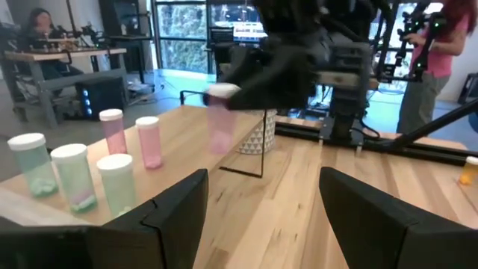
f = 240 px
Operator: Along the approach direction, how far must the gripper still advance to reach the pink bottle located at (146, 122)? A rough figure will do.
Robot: 0.17 m.
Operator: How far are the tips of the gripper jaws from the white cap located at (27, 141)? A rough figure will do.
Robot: 0.24 m.
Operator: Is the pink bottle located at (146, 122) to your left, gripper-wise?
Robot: Yes.
